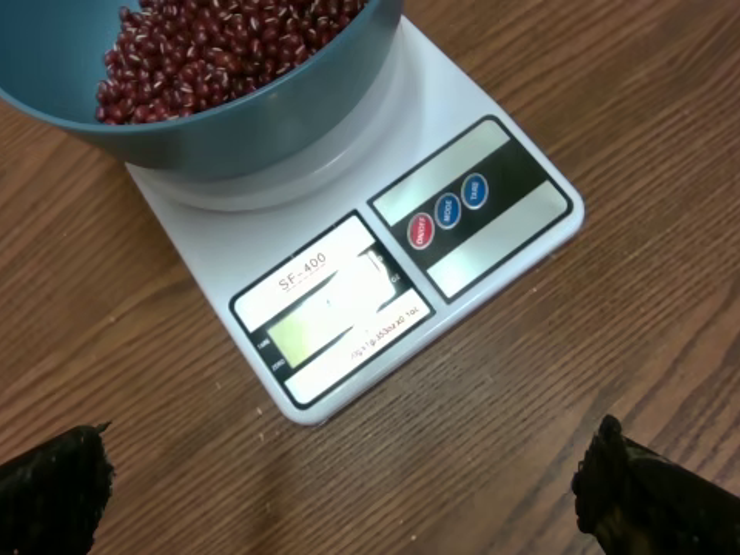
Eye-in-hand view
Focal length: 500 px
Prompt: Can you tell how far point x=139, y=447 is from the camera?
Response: 215 mm

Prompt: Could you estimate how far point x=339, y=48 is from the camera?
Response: 144 mm

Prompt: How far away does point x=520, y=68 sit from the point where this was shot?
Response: 251 mm

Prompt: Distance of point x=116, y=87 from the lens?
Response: 214 mm

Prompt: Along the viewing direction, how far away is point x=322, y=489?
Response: 200 mm

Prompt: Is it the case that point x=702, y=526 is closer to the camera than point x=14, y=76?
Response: yes

